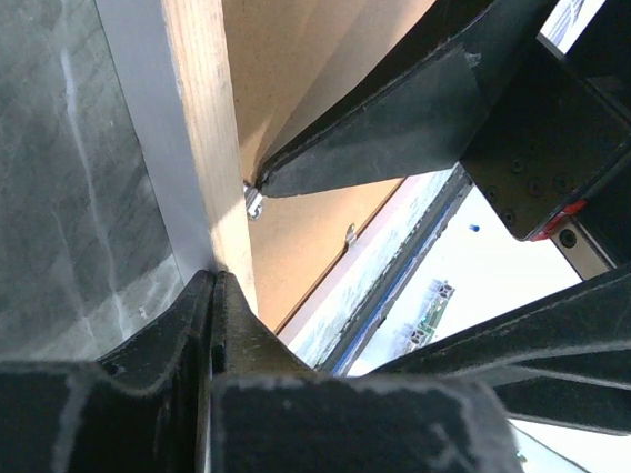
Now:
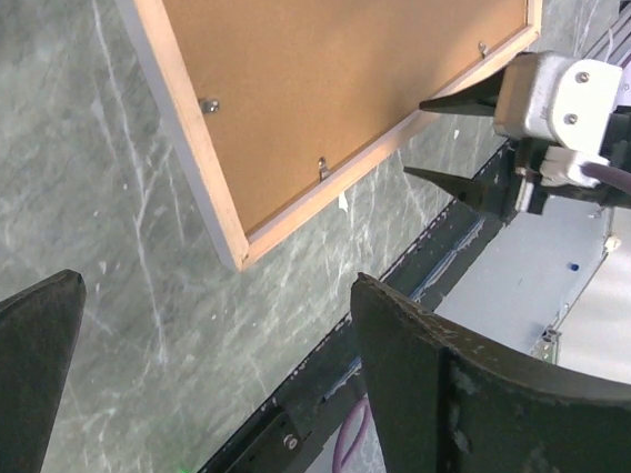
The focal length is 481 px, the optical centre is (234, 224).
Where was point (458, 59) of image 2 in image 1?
hidden
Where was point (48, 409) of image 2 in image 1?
on the gripper
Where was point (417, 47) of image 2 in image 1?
hidden
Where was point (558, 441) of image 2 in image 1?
on the gripper
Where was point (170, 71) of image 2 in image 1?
[218, 198]
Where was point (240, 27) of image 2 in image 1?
[313, 72]
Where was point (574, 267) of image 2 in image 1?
[476, 227]
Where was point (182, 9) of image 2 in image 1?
[244, 61]
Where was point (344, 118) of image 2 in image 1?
hidden
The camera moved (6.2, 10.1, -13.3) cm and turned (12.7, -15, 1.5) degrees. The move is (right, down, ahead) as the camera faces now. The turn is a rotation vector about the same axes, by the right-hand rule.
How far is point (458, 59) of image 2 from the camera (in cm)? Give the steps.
In image 1: hidden, so can't triangulate
Depth ≈ 44.1 cm
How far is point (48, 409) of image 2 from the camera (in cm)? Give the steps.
In image 1: it moves with the camera, so can't triangulate
Depth ≈ 12.2 cm
